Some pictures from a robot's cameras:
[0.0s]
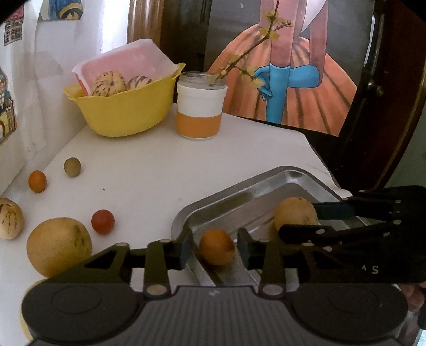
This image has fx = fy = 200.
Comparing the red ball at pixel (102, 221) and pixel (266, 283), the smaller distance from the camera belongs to pixel (266, 283).
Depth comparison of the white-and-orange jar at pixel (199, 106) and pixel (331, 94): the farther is pixel (331, 94).
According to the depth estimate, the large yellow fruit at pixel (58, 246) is 0.104 m from the camera.
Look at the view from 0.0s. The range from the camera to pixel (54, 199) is 0.189 m.
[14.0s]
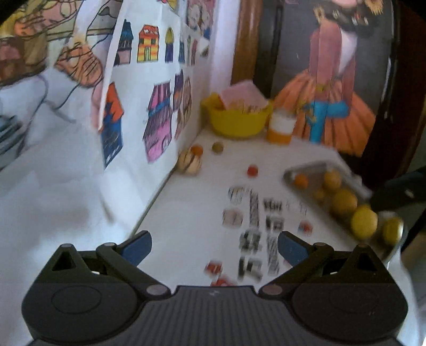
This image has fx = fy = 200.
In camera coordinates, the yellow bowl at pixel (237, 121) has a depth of 0.509 m.
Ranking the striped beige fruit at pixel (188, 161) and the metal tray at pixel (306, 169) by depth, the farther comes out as the metal tray.
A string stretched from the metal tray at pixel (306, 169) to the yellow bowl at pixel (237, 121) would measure 0.221 m.
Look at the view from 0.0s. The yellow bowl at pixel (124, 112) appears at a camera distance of 0.255 m.
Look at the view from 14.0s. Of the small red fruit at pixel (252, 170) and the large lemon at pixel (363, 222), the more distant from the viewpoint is the small red fruit.
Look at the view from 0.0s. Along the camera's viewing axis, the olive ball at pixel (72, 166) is 0.217 m out.
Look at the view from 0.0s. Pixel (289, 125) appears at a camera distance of 0.695 m.
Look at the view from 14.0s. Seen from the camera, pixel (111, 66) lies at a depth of 0.132 m.
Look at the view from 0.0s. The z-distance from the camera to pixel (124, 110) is 0.251 m.
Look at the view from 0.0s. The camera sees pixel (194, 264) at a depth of 0.153 m.
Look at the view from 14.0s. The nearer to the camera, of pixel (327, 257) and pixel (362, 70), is pixel (327, 257).
